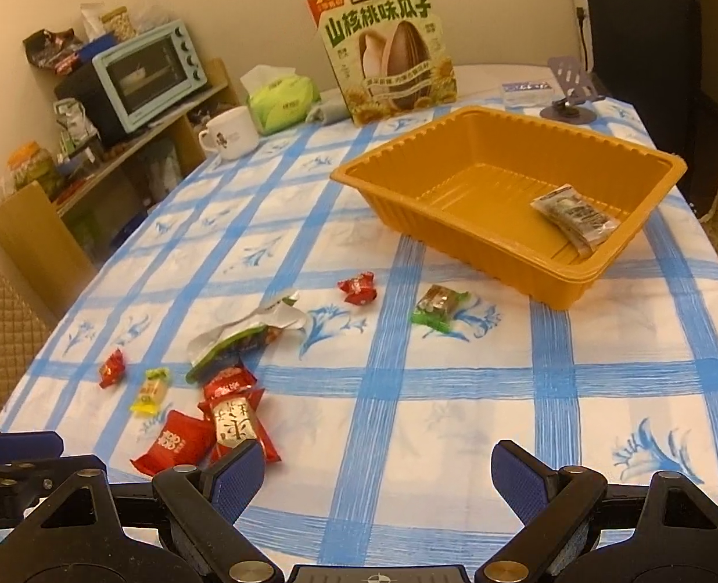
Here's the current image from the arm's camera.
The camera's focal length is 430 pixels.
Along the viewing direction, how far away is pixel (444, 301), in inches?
12.6
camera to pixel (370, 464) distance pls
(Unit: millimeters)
252
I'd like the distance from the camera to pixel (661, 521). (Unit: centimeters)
5.6
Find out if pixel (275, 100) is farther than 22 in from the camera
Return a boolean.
True
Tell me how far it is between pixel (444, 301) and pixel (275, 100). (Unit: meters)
0.670
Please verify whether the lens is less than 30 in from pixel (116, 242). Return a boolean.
False
